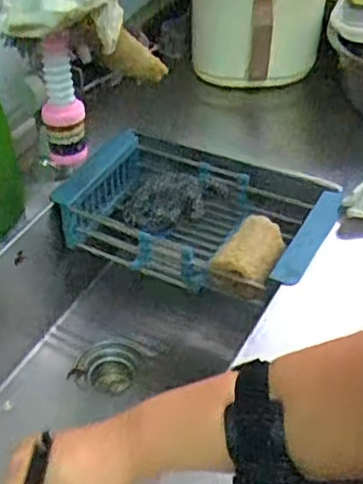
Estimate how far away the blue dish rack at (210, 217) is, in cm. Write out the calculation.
Endpoints: (61, 184), (315, 254)
True size ≈ 38.5 cm
Apparent size = √((315 - 61)² + (254 - 184)²) = 263 px
Focal length ≈ 630 px
Depth = focal length · true size / apparent size = 630 · 38.5 / 263 = 92.2 cm
